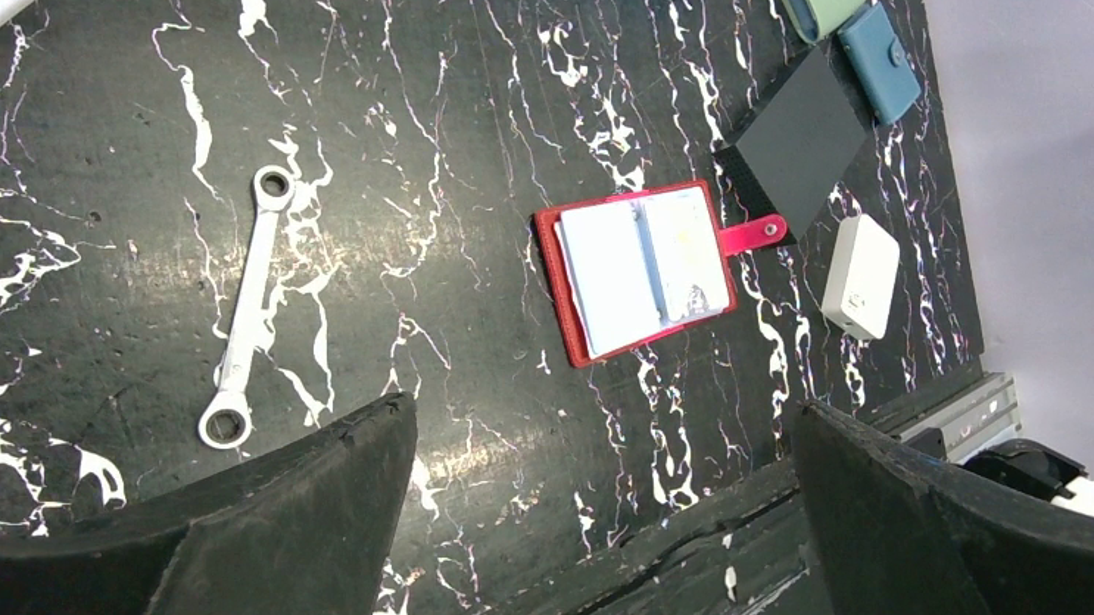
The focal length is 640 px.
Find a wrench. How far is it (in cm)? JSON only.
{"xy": [226, 427], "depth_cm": 29.9}
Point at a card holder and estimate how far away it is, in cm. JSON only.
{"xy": [867, 34], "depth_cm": 61.9}
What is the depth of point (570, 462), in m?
0.412
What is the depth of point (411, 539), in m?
0.348
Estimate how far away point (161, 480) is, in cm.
28.4
